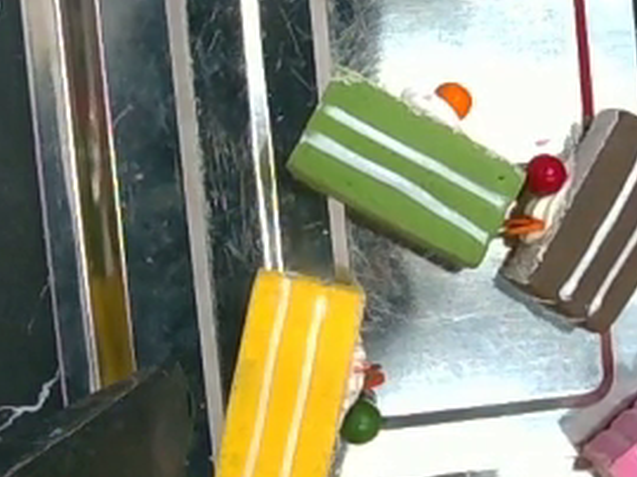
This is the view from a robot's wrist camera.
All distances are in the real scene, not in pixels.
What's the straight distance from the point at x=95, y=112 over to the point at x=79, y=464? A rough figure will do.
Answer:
Best guess: 0.20 m.
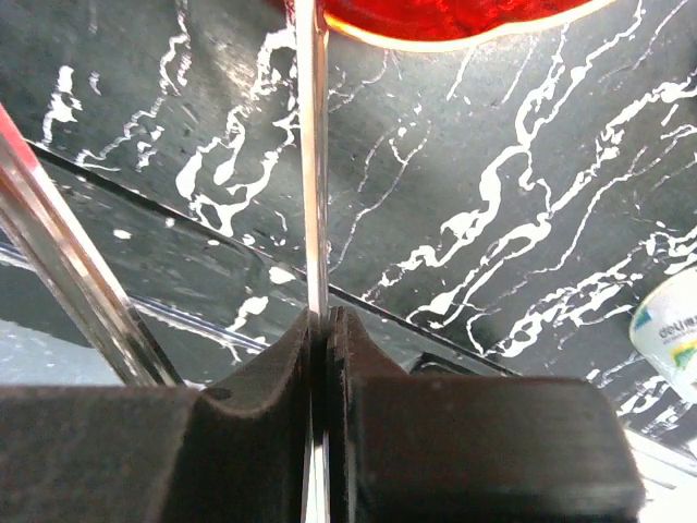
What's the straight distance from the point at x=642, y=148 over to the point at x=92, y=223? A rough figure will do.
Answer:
Best guess: 0.32 m.
